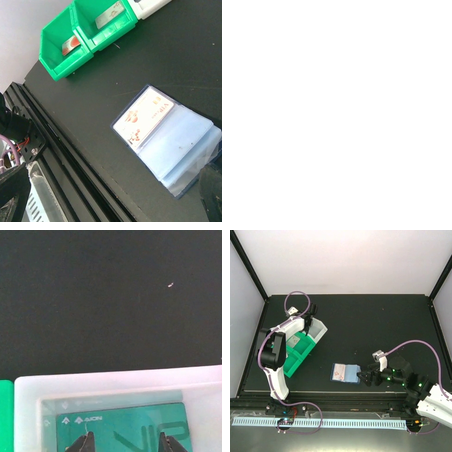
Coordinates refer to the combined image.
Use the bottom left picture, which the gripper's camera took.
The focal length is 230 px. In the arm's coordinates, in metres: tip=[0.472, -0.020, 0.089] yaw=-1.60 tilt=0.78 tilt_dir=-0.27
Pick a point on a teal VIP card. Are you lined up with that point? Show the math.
Teal VIP card: at (131, 428)
Spot straight below the gripper: (104, 445)
Offset right in the image ≈ 0.019 m
Offset up in the image ≈ 0.012 m
Image right, in the arm's axes = (cos(yaw), sin(yaw)) = (cos(-1.60), sin(-1.60)) = (-0.029, -1.000)
Image up, in the arm's axes = (-sin(yaw), cos(yaw)) = (1.000, -0.029)
Move = offset right × image right + offset up × image up = 0.019 × (-0.029, -1.000) + 0.012 × (1.000, -0.029) = (0.011, -0.019) m
New position = tip + move = (0.472, -0.020) + (0.011, -0.019) = (0.483, -0.039) m
Distance to move = √(0.011² + (-0.019)²) = 0.022 m
Lined up (within 0.02 m)? 0.022 ≥ 0.02, so no
